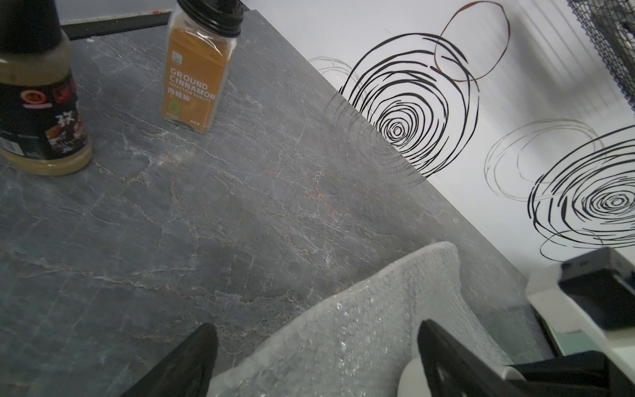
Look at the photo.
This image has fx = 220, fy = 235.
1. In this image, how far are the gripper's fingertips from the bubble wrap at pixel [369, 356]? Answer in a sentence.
The straight-line distance between the gripper tips and the bubble wrap is 15.4 cm.
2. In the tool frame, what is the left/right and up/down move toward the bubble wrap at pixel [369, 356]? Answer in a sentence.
It's 5.1 cm right and 13.1 cm down in the gripper's frame.
